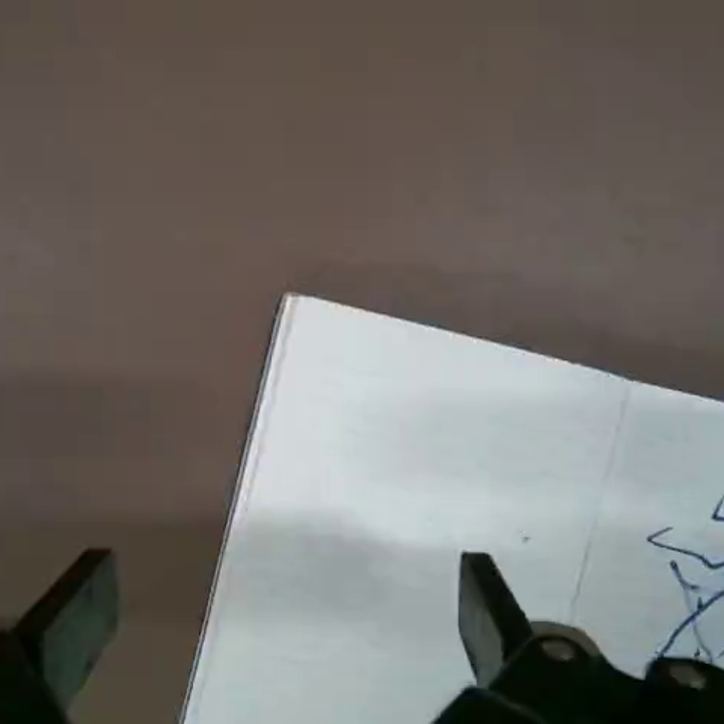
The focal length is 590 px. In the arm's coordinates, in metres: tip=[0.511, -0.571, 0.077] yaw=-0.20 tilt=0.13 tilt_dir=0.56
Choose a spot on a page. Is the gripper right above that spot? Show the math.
Page: at (412, 445)
Going straight down, the gripper lands at: (286, 491)
Gap right in the picture ≈ 0.049 m
Gap up in the picture ≈ 0.018 m
Picture right, in the arm's axes = (cos(yaw), sin(yaw)) = (cos(-0.20), sin(-0.20)) = (0.980, -0.199)
Picture up, in the arm's axes = (-sin(yaw), cos(yaw)) = (0.199, 0.980)
Move = gap right * picture right + gap up * picture up = 0.049 * (0.980, -0.199) + 0.018 * (0.199, 0.980) = (0.052, 0.008) m
Goal = tip + move = (0.511, -0.571) + (0.052, 0.008) = (0.563, -0.563) m
Length of the move = sqrt(0.052^2 + 0.008^2) = 0.053 m
Lined up (within 0.02 m)? 0.053 >= 0.02, so no
